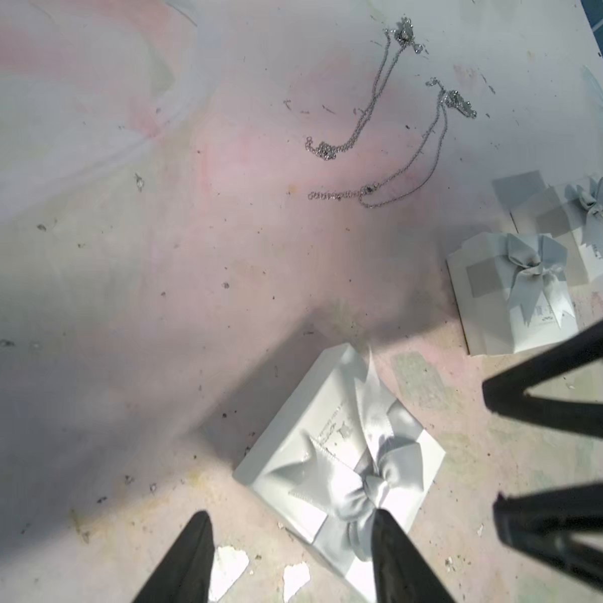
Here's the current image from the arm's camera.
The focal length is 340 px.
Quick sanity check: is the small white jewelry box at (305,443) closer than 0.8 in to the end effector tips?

No

